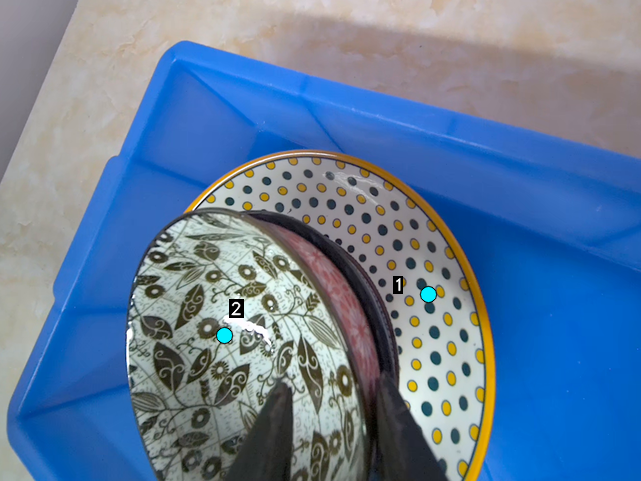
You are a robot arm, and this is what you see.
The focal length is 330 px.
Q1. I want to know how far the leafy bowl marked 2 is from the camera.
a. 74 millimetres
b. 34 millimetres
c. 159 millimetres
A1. c

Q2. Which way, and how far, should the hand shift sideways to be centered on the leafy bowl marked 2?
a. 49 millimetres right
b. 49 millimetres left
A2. b

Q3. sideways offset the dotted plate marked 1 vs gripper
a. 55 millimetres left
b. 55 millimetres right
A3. b

